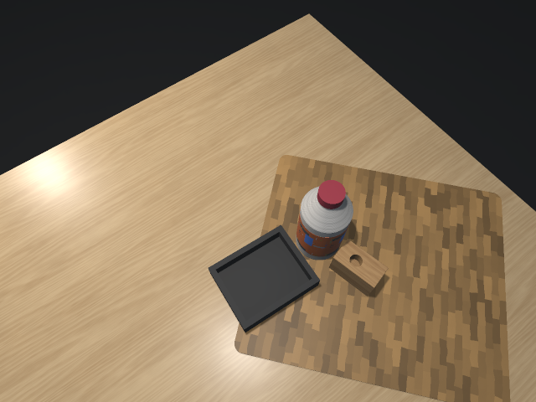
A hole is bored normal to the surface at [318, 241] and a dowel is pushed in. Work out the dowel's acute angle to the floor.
0 degrees

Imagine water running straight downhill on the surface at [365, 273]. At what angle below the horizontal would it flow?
0 degrees

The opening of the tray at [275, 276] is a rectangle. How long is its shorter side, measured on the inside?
7.7 centimeters

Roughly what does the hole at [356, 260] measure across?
1.7 centimeters

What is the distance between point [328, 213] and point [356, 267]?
9.6 centimeters

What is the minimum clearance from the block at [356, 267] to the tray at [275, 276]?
2.7 centimeters

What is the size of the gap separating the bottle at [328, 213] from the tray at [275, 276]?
0.7 centimeters

